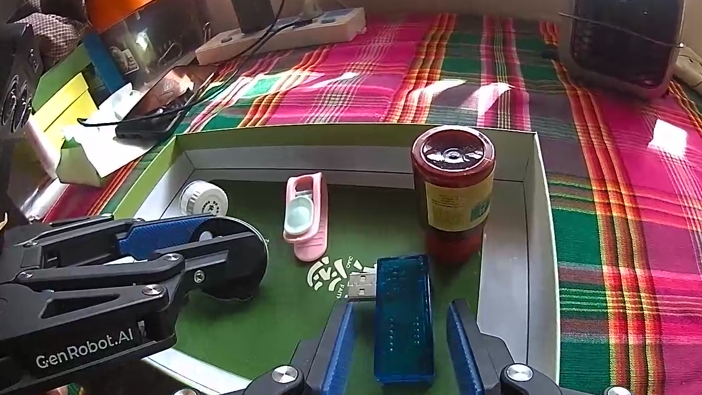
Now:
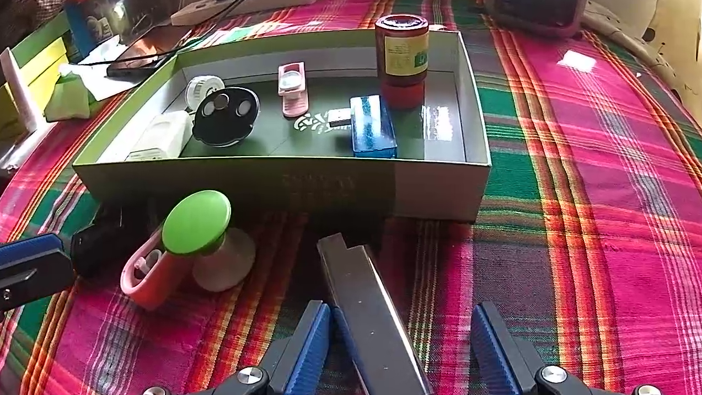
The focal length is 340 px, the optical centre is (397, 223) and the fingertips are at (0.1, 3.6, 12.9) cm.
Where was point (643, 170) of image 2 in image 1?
out of view
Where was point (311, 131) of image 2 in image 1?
[328, 292]
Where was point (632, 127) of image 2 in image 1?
out of view
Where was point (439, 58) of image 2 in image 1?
[505, 165]
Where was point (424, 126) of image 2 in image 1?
[480, 290]
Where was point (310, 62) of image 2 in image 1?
[334, 161]
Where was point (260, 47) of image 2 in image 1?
[270, 136]
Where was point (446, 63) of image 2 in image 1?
[515, 171]
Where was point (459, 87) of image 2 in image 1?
[530, 220]
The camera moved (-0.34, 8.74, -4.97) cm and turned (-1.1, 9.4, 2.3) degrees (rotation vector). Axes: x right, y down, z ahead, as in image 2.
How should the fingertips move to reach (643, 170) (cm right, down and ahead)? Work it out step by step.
Match in image 1: out of view, so can't triangulate
Estimated depth ≈ 18.3 cm
Right of the camera ≈ 16.6 cm
Down from the camera ≈ -3.6 cm
Offset = (right, down, depth) - fingertips = (16.6, -3.6, 18.3) - (0.1, 3.6, 12.9) = (16.5, -7.2, 5.4) cm
Between the fingers? no
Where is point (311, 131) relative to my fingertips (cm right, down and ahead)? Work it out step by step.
Match in image 1: (328, 292)
Lens distortion: small
Corrected for the turn = (328, 292) rotated by (1.1, -9.4, -2.3) degrees = (271, 292)
Parallax in y = 292 - 131 = 161 px
Pixels from centre = 292 - 223 = 69 px
Depth = (focal length · move down - pixels from centre · move ahead) / parallax = (340 · 8.74 - 69 · (-4.97)) / 161 = (2971.6 - (-342.93)) / 161 = 3314.53 / 161 = 20.6 cm
Right of the camera ≈ -5.4 cm
Down from the camera ≈ -5.9 cm
Offset = (right, down, depth) - fingertips = (-5.4, -5.9, 20.6) - (0.1, 3.6, 12.9) = (-5.5, -9.5, 7.7) cm
Between the fingers? no
